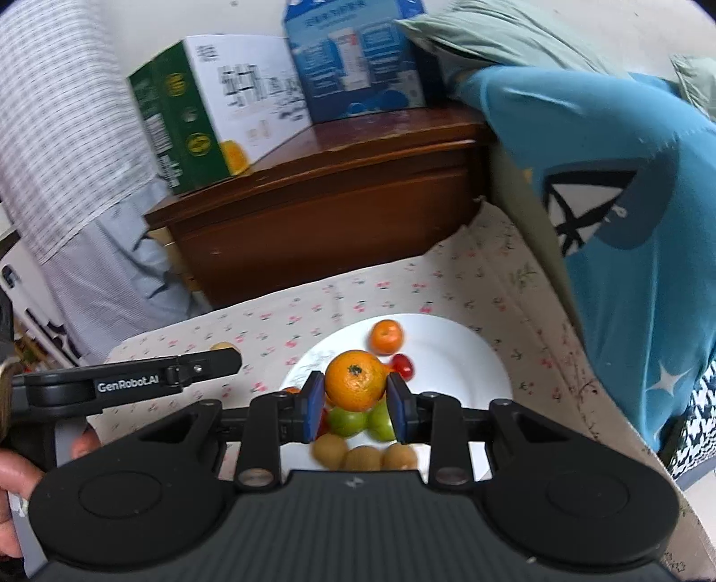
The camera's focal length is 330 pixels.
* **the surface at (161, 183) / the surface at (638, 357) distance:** 36 inches
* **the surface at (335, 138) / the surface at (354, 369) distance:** 14 inches
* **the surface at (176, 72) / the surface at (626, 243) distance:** 18 inches
